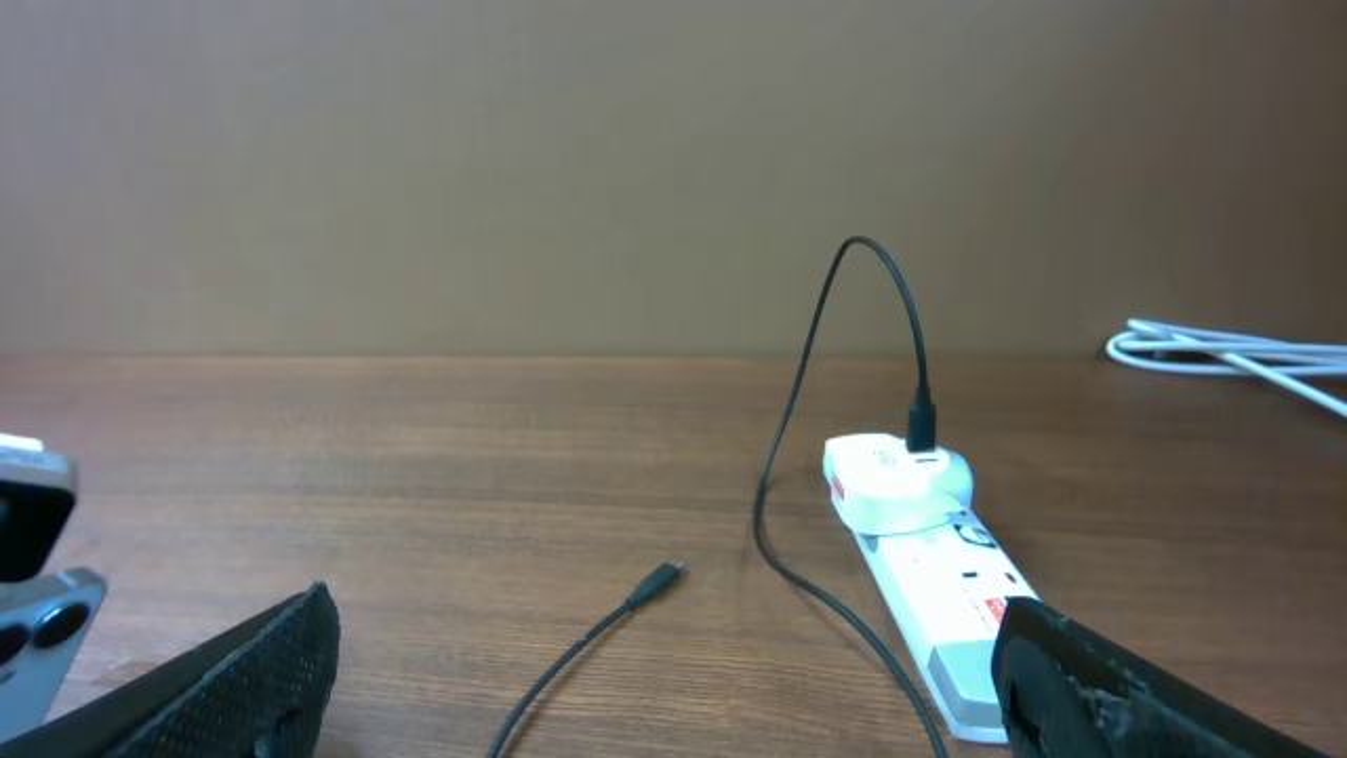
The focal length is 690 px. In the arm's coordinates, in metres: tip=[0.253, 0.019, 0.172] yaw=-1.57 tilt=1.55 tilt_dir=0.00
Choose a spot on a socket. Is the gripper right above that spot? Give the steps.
Socket: pixel (939, 567)
Going straight down, the gripper lands: below the picture
Gap right in the picture ≈ 0.124 m
Gap up in the picture ≈ 0.187 m
Picture right, in the arm's axes = (cos(yaw), sin(yaw)) = (cos(-1.57), sin(-1.57)) = (0.001, -1.000)
Picture up, in the arm's axes = (-sin(yaw), cos(yaw)) = (1.000, 0.001)
Move = gap right × picture right + gap up × picture up = 0.124 × (0.001, -1.000) + 0.187 × (1.000, 0.001) = (0.187, -0.124) m
Goal = tip + move = (0.253, 0.019) + (0.187, -0.124) = (0.440, -0.105) m
Distance to move = √(0.187² + (-0.124)²) = 0.224 m
Lined up (within 0.02 m)? 0.224 ≥ 0.02, so no
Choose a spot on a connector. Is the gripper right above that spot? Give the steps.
Connector: pixel (664, 577)
Going straight down, the gripper lands: below the picture
Gap right in the picture ≈ -0.010 m
Gap up in the picture ≈ 0.210 m
Picture right, in the arm's axes = (cos(yaw), sin(yaw)) = (cos(-1.57), sin(-1.57)) = (0.001, -1.000)
Picture up, in the arm's axes = (-sin(yaw), cos(yaw)) = (1.000, 0.001)
Move = gap right × picture right + gap up × picture up = -0.010 × (0.001, -1.000) + 0.210 × (1.000, 0.001) = (0.210, 0.010) m
Goal = tip + move = (0.253, 0.019) + (0.210, 0.010) = (0.463, 0.029) m
Distance to move = √(0.210² + 0.010²) = 0.210 m
Lined up (within 0.02 m)? 0.210 ≥ 0.02, so no
